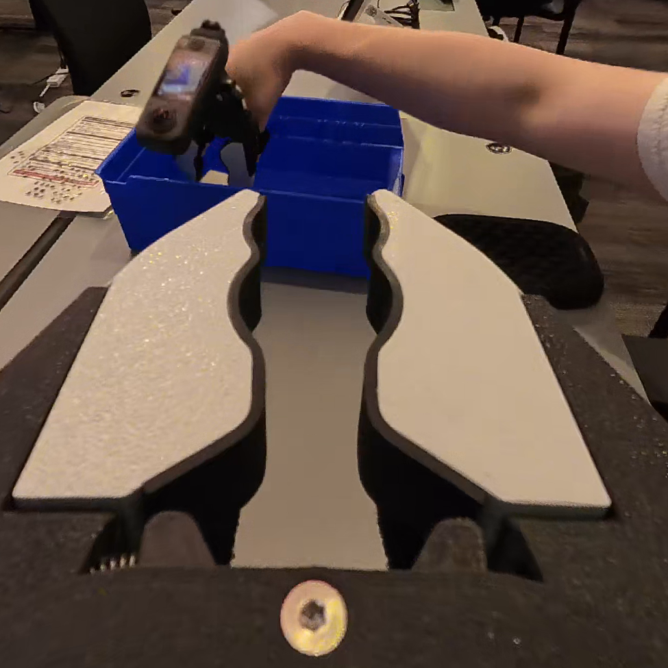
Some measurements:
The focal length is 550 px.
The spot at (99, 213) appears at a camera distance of 61.9 cm.
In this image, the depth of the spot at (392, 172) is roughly 64.7 cm.
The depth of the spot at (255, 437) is 7.6 cm.
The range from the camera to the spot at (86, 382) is 7.8 cm.
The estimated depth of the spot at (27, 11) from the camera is 318.7 cm.
